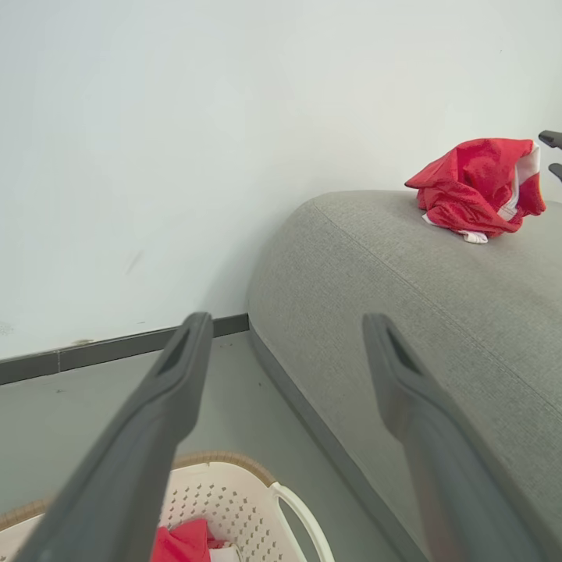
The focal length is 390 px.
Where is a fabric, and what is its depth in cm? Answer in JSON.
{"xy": [477, 188], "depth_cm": 46.5}
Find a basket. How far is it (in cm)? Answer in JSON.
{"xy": [223, 490], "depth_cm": 39.0}
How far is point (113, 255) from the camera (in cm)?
49.4
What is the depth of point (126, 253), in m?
0.502
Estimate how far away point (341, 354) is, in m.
0.458
